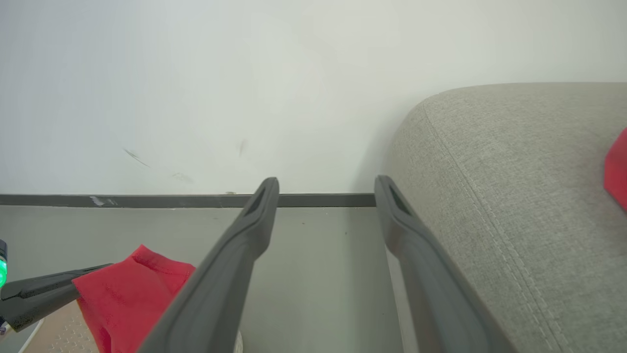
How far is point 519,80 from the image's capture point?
36.7cm

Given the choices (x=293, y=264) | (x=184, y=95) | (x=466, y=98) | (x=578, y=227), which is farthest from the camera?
(x=293, y=264)

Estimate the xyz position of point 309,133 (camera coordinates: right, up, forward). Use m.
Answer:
(-0.010, 0.081, 0.464)

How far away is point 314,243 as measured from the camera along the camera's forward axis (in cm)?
54.3

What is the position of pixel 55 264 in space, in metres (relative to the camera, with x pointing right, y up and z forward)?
(-0.610, -0.208, 0.524)

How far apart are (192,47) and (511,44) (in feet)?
1.56

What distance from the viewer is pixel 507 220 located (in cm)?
16.7

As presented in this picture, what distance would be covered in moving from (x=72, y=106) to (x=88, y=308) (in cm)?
45.0

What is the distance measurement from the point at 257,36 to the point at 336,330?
1.624 feet

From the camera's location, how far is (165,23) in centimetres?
34.4

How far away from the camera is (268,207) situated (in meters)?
0.09

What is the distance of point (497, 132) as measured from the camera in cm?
22.3

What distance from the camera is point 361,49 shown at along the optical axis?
0.35 meters

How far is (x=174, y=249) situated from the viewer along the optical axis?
54.4cm

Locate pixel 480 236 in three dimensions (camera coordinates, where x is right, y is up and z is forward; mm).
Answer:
(123, -45, 176)

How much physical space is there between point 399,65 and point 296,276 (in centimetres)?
42.8

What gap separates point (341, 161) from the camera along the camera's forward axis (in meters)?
0.51

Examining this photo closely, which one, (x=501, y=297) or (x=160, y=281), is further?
(x=160, y=281)

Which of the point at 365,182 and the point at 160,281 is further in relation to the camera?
the point at 365,182

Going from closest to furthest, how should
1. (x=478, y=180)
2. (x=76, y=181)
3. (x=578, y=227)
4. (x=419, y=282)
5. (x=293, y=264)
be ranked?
(x=419, y=282) < (x=578, y=227) < (x=478, y=180) < (x=293, y=264) < (x=76, y=181)

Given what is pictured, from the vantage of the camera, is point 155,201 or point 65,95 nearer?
point 65,95

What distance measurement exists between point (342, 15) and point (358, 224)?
16.73 inches

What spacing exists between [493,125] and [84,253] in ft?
2.70
